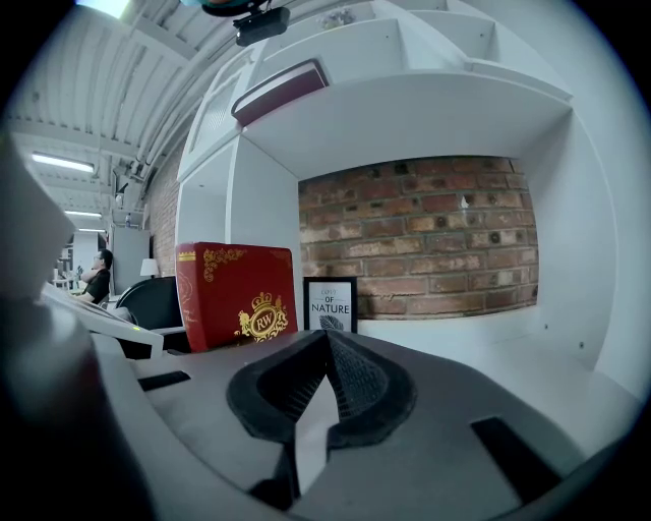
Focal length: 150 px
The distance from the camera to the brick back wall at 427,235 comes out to 391 mm.
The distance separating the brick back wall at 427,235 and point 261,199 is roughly 439 mm.
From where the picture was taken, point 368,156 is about 347 mm away.
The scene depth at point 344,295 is 394 mm.
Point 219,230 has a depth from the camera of 459 mm.
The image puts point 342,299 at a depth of 395 mm.
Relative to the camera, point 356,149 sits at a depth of 319 mm.
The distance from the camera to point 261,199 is 300 mm.
